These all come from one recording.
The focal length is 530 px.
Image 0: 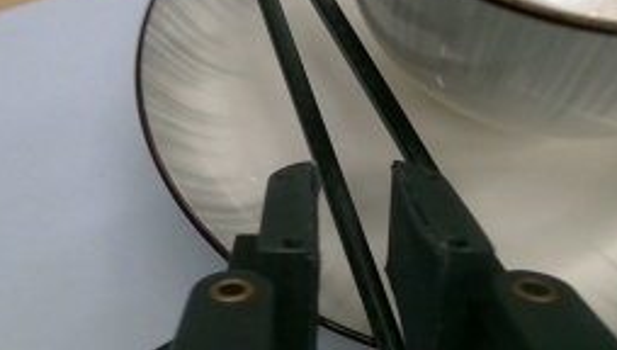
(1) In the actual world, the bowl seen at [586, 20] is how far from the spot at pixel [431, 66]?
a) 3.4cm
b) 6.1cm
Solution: a
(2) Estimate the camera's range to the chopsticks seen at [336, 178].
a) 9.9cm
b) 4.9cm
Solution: a
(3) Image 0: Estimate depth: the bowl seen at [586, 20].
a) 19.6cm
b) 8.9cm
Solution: b
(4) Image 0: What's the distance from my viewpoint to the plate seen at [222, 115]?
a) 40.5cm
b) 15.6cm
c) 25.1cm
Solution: b
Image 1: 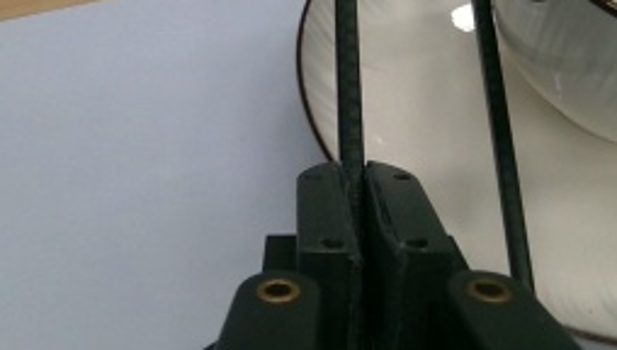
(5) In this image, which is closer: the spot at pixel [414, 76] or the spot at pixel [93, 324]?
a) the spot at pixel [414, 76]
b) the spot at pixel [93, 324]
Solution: b
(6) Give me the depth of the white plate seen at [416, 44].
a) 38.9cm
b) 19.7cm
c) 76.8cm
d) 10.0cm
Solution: b
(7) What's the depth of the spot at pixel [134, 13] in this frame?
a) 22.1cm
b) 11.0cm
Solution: a
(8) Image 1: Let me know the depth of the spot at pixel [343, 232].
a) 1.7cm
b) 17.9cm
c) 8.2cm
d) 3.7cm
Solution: c
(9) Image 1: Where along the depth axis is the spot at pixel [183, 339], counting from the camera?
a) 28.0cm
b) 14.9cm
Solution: b
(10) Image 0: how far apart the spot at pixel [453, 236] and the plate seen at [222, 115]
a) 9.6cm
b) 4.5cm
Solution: a
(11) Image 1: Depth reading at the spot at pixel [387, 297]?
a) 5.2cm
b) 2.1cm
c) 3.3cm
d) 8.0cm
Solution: d
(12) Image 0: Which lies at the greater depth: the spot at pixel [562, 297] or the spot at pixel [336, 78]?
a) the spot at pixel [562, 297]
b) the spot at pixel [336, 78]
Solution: b
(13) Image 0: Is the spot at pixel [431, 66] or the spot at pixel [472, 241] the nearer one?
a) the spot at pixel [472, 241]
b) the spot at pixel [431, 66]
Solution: a
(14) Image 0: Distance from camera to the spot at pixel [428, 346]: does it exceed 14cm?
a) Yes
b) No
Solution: b
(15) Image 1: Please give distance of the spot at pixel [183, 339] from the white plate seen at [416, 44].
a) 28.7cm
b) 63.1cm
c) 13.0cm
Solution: c
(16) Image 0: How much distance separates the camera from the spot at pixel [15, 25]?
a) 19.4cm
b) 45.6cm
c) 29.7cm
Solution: a
